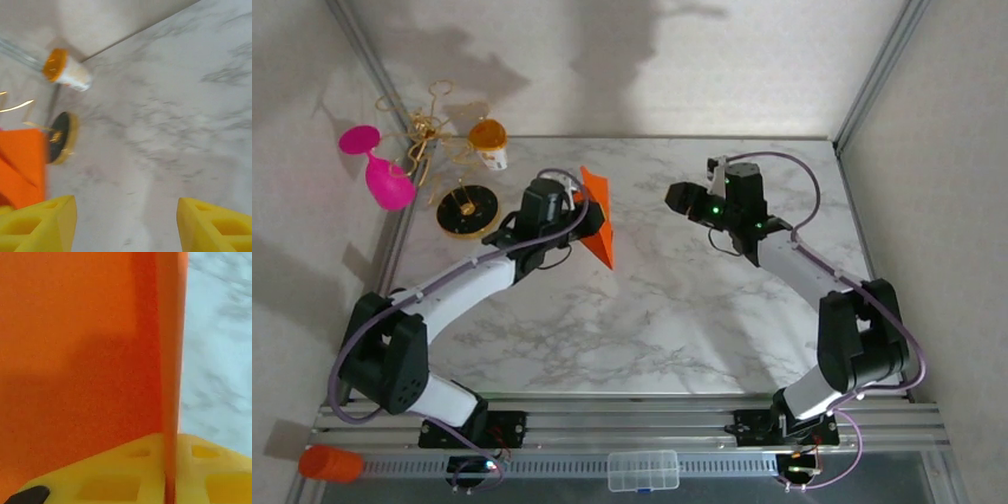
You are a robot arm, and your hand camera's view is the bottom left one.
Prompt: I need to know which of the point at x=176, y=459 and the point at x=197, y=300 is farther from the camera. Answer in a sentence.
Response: It would be the point at x=197, y=300.

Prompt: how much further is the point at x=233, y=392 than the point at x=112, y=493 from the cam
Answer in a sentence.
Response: It's 0.306 m farther away.

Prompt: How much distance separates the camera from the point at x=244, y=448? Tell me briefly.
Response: Maybe 0.373 m.

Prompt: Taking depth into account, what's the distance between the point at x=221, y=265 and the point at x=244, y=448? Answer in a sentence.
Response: They're about 0.219 m apart.

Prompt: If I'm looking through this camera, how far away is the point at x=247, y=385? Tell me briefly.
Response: Close to 0.396 m.

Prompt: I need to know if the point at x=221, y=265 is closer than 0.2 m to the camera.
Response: no

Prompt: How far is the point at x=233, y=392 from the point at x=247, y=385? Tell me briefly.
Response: Somewhere around 0.027 m.

